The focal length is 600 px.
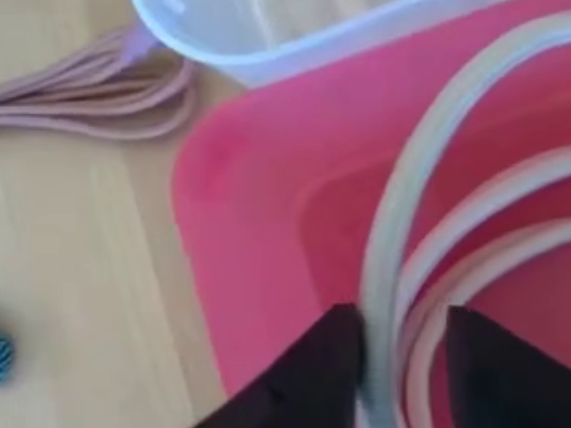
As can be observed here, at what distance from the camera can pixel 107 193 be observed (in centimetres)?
21.3

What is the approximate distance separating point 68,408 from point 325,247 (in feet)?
0.344

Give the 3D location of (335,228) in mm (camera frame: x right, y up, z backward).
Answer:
(16, -5, -184)

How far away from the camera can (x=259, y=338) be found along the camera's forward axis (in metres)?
0.191

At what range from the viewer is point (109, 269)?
0.210m

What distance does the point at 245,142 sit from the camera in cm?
19.2

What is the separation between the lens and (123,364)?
0.205 meters

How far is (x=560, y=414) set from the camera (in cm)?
6.3

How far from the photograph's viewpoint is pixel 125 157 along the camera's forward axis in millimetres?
213

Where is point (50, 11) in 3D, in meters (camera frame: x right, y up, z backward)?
(-0.084, 0.073, -0.227)

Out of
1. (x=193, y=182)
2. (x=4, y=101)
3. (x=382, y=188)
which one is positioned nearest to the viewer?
(x=382, y=188)

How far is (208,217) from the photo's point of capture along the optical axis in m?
0.199

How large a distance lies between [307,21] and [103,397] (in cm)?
14.3

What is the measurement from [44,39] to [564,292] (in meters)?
0.198

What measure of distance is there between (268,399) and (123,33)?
0.561 ft

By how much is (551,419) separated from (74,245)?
183 millimetres

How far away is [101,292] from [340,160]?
0.094 m

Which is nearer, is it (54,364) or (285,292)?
(285,292)

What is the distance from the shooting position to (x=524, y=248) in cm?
16.0

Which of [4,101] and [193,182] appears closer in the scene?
[193,182]

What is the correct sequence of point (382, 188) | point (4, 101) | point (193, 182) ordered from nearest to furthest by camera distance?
point (382, 188) < point (193, 182) < point (4, 101)

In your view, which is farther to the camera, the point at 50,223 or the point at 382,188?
the point at 50,223

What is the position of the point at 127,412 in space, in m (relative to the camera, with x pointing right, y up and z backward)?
(-0.052, -0.066, -0.203)
